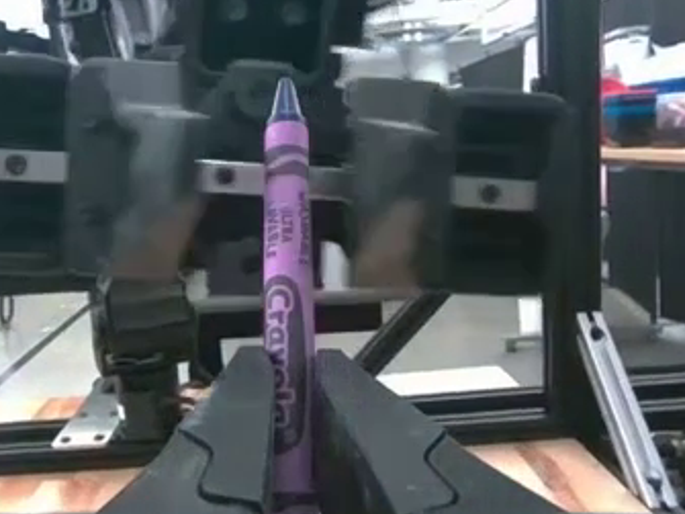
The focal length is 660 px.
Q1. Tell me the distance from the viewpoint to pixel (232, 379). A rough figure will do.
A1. 4 in

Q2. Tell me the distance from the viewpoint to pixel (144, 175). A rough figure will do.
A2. 7 in

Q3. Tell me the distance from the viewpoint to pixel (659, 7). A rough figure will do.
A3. 121 in

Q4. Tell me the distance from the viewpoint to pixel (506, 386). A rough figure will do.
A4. 26 in

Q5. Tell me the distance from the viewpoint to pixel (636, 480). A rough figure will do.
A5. 19 in

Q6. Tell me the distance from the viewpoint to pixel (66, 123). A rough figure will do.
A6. 7 in

